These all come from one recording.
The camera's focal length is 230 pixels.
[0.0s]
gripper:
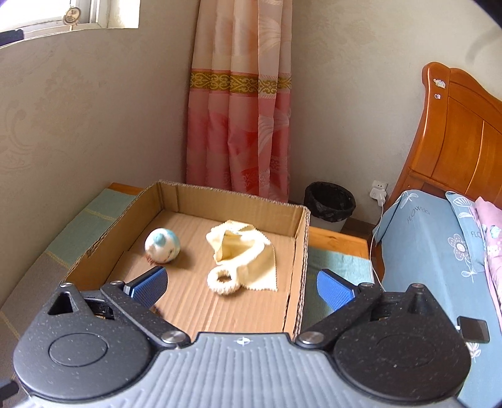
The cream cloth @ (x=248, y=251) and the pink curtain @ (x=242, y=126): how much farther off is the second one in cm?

around 41.5 cm

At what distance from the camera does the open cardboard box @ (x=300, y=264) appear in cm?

around 27.6 cm

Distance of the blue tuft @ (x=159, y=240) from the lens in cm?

around 28.2 cm

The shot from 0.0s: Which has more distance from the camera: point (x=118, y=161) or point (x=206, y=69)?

point (x=206, y=69)

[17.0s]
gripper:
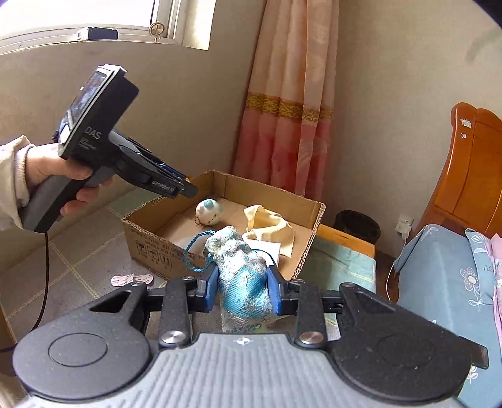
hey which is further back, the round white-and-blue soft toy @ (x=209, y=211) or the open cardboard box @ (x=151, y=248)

the round white-and-blue soft toy

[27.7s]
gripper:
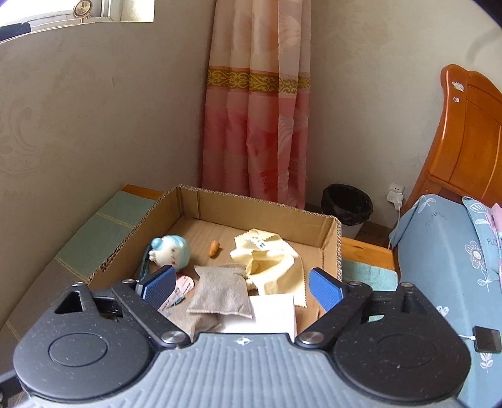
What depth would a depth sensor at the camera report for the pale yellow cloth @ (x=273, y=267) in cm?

around 28.6 cm

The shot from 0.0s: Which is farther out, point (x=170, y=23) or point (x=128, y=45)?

point (x=170, y=23)

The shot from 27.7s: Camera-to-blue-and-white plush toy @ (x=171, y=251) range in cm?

around 28.0 cm

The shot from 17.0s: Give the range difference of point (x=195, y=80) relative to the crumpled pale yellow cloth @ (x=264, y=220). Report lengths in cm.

around 16.8 cm

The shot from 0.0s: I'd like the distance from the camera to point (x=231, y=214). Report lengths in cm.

around 38.2 cm

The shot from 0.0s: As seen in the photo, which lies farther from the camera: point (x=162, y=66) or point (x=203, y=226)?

point (x=162, y=66)

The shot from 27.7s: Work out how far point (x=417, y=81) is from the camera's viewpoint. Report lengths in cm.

around 69.2 cm

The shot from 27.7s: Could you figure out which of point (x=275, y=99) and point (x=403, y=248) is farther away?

point (x=403, y=248)

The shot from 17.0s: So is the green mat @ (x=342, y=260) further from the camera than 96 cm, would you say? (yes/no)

no

